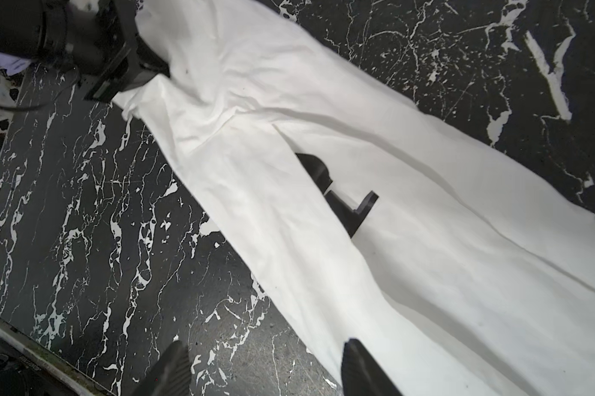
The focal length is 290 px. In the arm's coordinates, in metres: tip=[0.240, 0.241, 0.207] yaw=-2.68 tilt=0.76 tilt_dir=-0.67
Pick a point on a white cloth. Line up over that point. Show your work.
White cloth: at (494, 294)
Spot straight below the gripper: (341, 294)
Error right in the image ~ 0.114 m
Error up in the image ~ 0.005 m
Image right, in the arm's axes = (cos(yaw), sin(yaw)) = (cos(-2.68), sin(-2.68)) = (-0.895, -0.445)
Image up, in the arm's axes = (-sin(yaw), cos(yaw)) = (0.445, -0.895)
Move = error right * image right + error up * image up = 0.114 * (-0.895, -0.445) + 0.005 * (0.445, -0.895) = (-0.100, -0.055) m
Goal = tip + move = (0.240, 0.241) + (-0.100, -0.055) = (0.140, 0.186) m
Distance to move = sqrt((-0.100)**2 + (-0.055)**2) = 0.114 m
Lined up before moving (within 0.02 m)? 0.114 >= 0.02, so no
